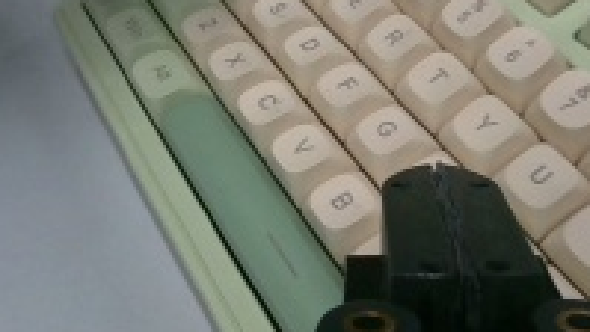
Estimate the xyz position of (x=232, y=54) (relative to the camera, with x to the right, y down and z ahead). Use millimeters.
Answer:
(-17, -31, 184)

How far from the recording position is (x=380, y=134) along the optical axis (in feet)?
0.509

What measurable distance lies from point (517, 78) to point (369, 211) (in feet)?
0.159

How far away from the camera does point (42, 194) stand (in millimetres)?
212

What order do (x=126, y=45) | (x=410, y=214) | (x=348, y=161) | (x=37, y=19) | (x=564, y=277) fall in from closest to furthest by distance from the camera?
(x=410, y=214)
(x=564, y=277)
(x=348, y=161)
(x=126, y=45)
(x=37, y=19)

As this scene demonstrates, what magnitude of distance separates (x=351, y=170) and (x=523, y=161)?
0.132ft

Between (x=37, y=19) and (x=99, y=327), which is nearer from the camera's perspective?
(x=99, y=327)

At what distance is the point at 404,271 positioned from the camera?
0.241ft

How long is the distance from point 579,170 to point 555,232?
0.018m

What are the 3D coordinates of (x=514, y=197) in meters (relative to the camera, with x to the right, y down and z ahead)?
(0.049, 0.007, 0.138)

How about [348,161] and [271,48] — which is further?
[271,48]

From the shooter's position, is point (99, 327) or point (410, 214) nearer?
point (410, 214)

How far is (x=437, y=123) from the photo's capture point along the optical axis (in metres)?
0.155

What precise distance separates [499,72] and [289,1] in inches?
2.68

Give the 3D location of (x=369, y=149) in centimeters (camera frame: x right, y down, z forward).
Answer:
(1.8, -0.4, 15.4)

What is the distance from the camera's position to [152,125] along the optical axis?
0.603ft

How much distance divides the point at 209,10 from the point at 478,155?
0.316ft

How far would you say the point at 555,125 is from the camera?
142mm

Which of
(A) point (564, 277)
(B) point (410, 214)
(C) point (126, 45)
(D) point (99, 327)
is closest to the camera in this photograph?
(B) point (410, 214)

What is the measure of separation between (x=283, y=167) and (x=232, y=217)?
0.67 inches

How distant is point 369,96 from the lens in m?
0.163

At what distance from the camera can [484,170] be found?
0.144m

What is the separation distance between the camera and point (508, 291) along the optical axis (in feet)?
0.228
